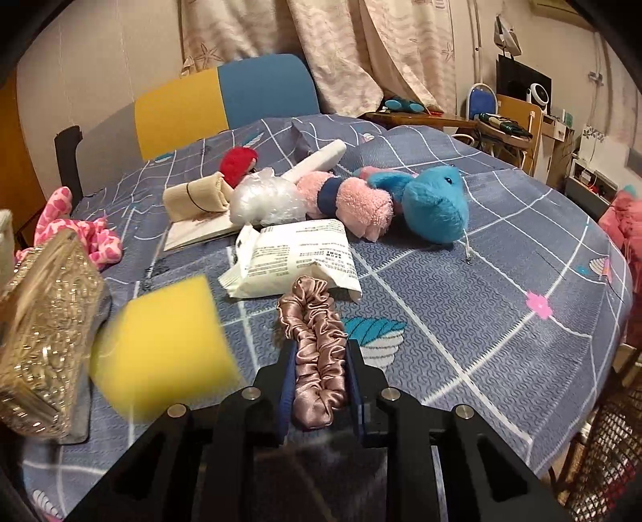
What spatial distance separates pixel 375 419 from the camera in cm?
6.9

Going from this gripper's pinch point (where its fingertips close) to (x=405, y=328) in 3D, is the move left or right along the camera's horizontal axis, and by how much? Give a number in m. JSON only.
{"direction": "right", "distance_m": 0.054}

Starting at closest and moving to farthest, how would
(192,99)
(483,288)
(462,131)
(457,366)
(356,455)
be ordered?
(356,455), (457,366), (483,288), (192,99), (462,131)

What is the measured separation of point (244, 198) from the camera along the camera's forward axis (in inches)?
8.42

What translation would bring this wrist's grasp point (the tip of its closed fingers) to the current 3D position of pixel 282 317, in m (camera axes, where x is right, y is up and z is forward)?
(-0.021, 0.016, 0.004)

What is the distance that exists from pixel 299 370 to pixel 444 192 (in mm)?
164

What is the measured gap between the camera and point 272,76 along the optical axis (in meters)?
0.717

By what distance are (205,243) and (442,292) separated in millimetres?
243

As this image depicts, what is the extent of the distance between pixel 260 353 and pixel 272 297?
0.160 feet

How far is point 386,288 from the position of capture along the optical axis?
0.178 metres

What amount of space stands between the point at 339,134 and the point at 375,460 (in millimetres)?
570

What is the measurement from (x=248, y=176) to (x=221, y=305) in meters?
0.193

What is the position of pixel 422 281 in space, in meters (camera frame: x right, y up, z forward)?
(0.079, -0.001, 0.178)

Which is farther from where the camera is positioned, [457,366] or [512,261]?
[512,261]

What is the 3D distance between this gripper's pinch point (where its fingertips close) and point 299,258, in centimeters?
6.9

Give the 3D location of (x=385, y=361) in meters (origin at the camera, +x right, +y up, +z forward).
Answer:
(0.039, -0.047, 0.135)

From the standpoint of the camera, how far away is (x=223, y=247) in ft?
0.805

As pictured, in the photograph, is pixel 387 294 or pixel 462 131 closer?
pixel 387 294

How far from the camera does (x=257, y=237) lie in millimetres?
207

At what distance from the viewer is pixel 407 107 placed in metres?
0.816

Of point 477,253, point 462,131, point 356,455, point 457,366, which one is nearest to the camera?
point 356,455

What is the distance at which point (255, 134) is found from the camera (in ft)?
1.798

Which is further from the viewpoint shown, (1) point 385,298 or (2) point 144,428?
(1) point 385,298

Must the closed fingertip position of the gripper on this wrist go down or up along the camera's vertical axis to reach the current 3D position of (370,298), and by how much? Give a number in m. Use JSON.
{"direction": "up", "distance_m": 0.024}

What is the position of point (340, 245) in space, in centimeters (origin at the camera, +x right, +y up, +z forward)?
(1.6, 2.6, 18.5)

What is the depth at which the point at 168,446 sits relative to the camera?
4.8cm

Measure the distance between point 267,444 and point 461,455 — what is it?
58 millimetres
